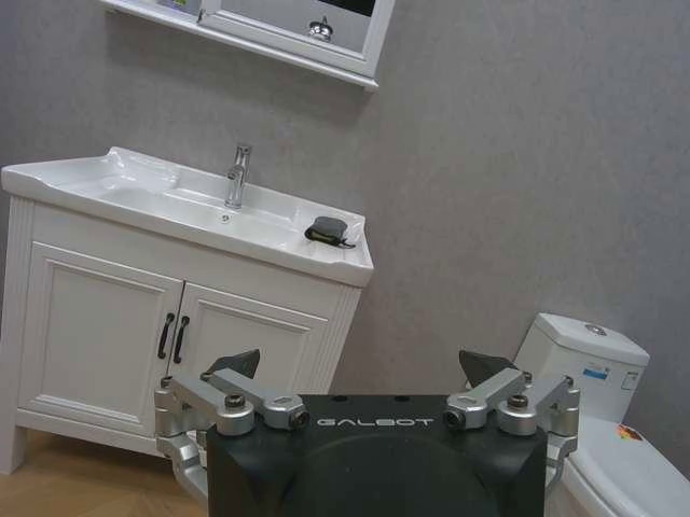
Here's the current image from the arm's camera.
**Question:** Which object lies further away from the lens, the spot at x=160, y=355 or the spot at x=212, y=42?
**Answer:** the spot at x=212, y=42

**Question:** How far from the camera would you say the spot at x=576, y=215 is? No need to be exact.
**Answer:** 4 feet

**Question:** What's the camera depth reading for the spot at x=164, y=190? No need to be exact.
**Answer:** 4 feet

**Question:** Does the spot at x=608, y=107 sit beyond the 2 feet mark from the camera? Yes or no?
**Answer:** yes

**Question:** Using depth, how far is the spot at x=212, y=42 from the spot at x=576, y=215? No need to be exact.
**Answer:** 4 feet

